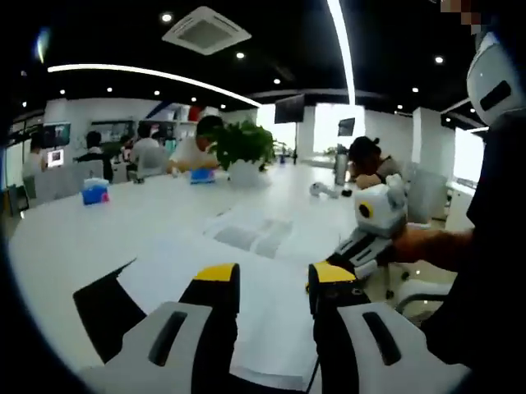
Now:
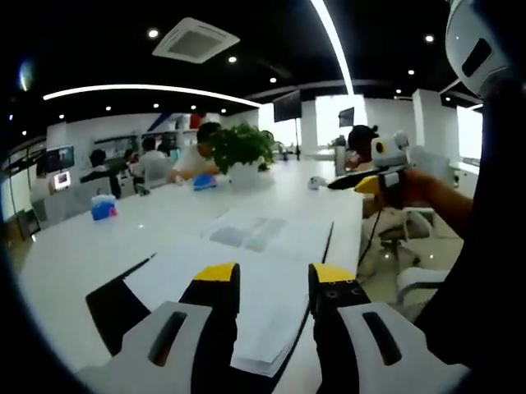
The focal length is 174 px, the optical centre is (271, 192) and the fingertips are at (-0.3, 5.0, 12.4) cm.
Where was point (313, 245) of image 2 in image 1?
[314, 250]
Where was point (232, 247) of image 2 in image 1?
[230, 246]
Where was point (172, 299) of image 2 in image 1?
[171, 299]
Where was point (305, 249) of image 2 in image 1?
[305, 254]
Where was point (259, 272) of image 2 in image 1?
[258, 274]
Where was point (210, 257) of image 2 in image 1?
[208, 256]
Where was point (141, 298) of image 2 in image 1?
[135, 299]
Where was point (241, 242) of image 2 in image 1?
[242, 243]
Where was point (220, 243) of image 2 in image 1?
[219, 242]
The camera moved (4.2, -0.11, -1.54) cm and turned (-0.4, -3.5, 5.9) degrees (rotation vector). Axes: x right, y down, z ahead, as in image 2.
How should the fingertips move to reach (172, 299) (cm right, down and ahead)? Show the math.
In image 1: (171, 299)
Lens distortion: too large to triangulate
Estimated depth ≈ 18.6 cm
Right of the camera ≈ -14.3 cm
Down from the camera ≈ 15.5 cm
From the fingertips = (right, down, depth) - fingertips = (-14.3, 15.5, 18.6) - (-0.3, 5.0, 12.4) = (-14.0, 10.5, 6.2) cm
Between the fingers? no
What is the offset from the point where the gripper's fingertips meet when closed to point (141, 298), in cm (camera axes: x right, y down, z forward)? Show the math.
In image 1: (135, 299)
Lens distortion: too large to triangulate
Estimated depth ≈ 17.3 cm
Right of the camera ≈ -19.9 cm
Down from the camera ≈ 16.3 cm
From the fingertips = (right, down, depth) - fingertips = (-19.9, 16.3, 17.3) - (-0.3, 5.0, 12.4) = (-19.6, 11.3, 4.9) cm
Between the fingers? no
